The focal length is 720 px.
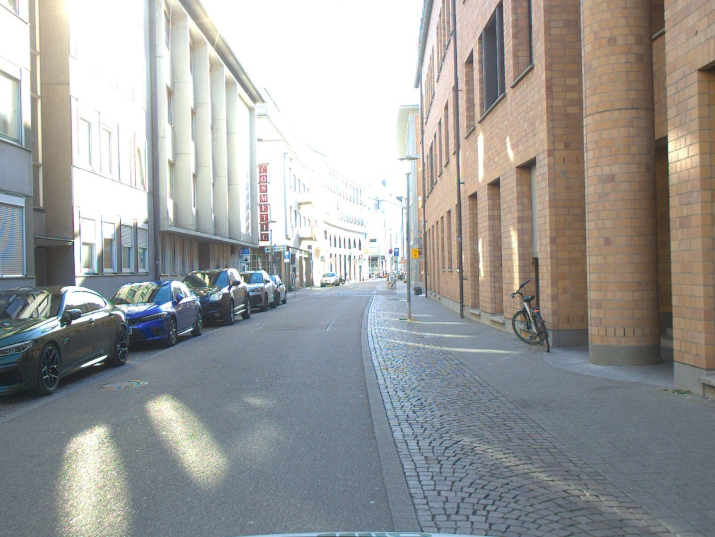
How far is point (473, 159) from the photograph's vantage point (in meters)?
20.5

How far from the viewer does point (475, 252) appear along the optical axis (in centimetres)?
2146

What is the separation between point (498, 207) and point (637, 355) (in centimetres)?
841

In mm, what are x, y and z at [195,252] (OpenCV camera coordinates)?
(-7421, -705, 32752)

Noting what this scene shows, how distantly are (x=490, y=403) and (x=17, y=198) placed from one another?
38.0ft

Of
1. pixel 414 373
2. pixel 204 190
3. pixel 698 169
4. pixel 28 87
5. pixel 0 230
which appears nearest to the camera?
pixel 698 169

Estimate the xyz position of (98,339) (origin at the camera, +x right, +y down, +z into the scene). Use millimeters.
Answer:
(-4225, 1105, 11637)

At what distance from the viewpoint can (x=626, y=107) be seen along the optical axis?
10502mm

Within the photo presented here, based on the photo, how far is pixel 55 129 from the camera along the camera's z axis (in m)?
18.3

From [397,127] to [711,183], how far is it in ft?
190

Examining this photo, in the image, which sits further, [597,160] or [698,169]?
[597,160]

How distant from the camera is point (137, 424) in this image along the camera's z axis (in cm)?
720

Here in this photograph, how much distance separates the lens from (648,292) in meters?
10.5

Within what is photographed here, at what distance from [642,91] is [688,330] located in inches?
147

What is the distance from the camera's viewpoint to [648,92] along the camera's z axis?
10552 millimetres

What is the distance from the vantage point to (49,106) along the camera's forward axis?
60.1 ft

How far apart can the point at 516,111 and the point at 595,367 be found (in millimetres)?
6879

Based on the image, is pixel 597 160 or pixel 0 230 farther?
pixel 0 230

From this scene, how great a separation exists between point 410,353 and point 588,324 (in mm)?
3314

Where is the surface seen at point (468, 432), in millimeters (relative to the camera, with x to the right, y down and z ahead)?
(1031, 1443, 6721)

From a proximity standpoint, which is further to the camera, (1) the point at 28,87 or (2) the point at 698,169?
(1) the point at 28,87

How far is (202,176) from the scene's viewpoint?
32905 millimetres

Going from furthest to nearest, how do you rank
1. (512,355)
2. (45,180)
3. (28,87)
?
(45,180) → (28,87) → (512,355)
